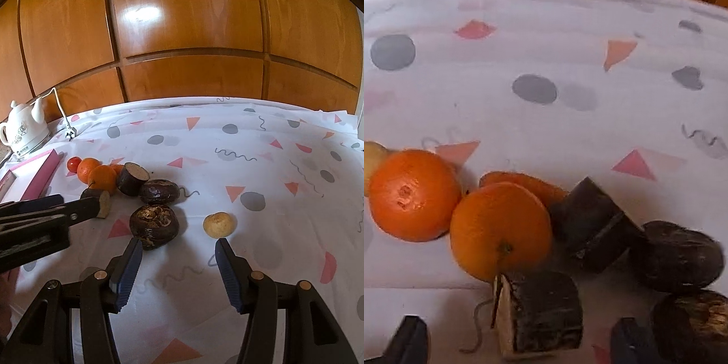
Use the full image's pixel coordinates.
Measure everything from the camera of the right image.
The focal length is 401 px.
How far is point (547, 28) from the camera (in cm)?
31.5
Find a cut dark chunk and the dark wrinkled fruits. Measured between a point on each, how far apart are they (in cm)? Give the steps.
Cut dark chunk: pixel (539, 312), depth ≈ 12.6 cm
Dark wrinkled fruits: pixel (702, 333), depth ≈ 13.8 cm
Gap across the image ≈ 6.6 cm
Depth gap = 13.8 − 12.6 = 1.2 cm
Distance = √(gap across the image² + depth gap²) = √(6.6² + 1.2²) = 6.7 cm
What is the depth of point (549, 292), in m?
0.131
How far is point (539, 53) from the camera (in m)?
0.271
